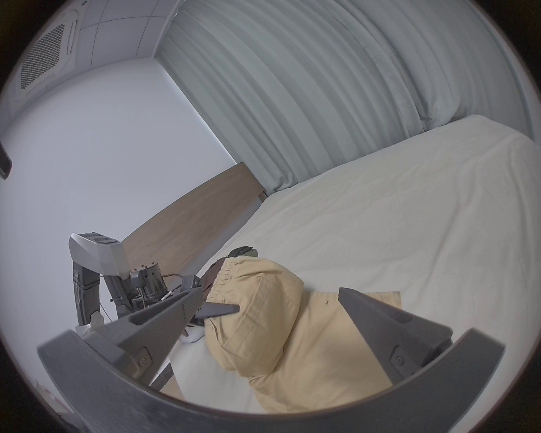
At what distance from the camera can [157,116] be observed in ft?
3.265

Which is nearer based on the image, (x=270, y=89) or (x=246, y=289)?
(x=246, y=289)

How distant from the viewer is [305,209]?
0.754m

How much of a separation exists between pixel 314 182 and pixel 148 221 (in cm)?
120.0

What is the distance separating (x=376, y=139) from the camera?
81.1cm

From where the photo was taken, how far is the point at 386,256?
26.7cm

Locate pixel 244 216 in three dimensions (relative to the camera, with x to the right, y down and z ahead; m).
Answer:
(-0.229, 0.001, 1.322)

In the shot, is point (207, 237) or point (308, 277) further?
point (207, 237)

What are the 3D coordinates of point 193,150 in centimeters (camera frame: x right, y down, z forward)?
(-71.1, -61.5, 120.2)

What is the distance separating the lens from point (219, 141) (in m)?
1.423

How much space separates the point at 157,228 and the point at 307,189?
1.067m

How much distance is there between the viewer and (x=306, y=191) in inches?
39.39

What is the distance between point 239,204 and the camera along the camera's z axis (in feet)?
4.329

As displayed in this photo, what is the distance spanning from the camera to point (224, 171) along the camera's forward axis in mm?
1305

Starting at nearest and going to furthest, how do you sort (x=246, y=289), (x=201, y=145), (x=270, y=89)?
(x=246, y=289) < (x=270, y=89) < (x=201, y=145)

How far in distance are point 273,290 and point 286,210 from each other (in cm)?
70.3

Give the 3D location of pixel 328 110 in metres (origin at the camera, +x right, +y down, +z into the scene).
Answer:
(0.419, -0.748, 0.849)

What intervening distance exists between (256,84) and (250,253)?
1.264 meters

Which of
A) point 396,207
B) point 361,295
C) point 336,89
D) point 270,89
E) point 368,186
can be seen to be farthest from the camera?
point 270,89

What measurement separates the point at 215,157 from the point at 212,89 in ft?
2.260

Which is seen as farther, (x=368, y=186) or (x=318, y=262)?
(x=368, y=186)

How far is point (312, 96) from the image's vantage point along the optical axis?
0.831 m

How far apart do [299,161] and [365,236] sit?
40.63 inches
